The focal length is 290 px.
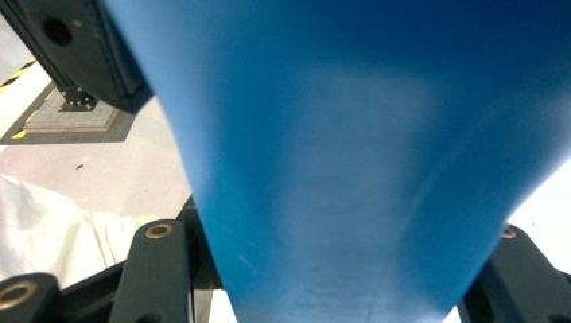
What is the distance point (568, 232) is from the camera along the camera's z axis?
252mm

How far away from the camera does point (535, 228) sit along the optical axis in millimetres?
257

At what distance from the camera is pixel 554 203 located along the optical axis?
0.885ft

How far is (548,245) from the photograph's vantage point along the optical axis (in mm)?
246
